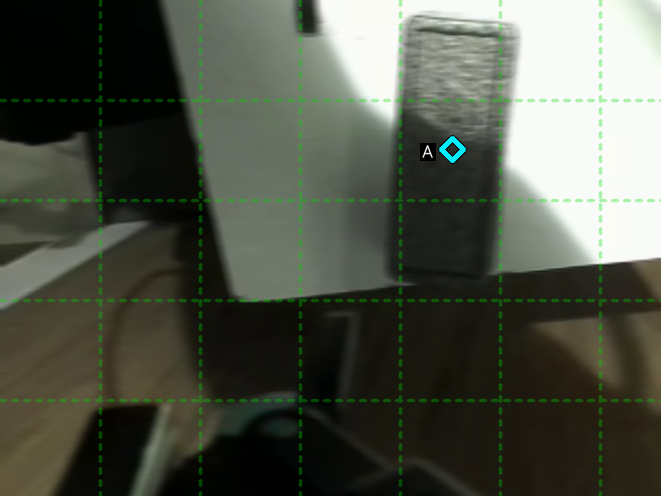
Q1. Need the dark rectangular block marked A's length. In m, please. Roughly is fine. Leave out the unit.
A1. 0.12

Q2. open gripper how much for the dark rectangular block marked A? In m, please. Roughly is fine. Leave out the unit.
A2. 0.05

